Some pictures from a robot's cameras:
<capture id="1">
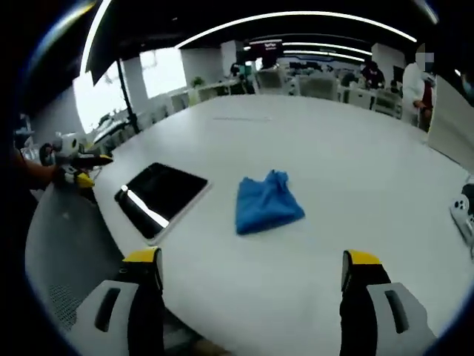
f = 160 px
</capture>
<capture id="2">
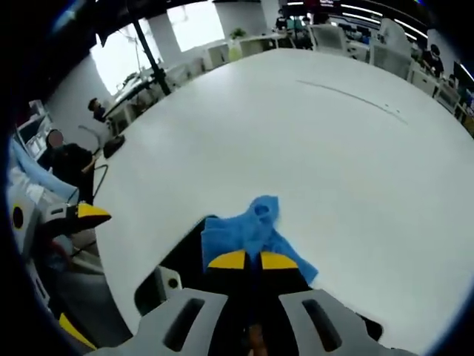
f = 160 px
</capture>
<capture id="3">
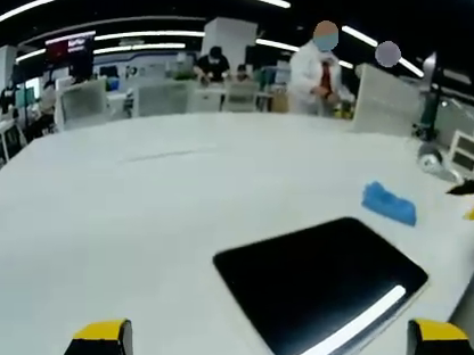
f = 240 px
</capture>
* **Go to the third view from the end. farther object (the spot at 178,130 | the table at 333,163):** spot at 178,130
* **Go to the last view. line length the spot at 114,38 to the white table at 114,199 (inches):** 226.2
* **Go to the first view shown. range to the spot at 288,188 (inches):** 10.2
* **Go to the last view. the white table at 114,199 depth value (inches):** 14.4
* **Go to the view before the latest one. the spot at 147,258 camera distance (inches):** 5.8
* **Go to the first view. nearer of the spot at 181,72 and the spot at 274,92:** spot at 274,92
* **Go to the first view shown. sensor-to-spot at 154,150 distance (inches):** 19.0
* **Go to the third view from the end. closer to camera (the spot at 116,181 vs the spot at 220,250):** spot at 220,250
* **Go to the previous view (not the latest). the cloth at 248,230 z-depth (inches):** 4.6
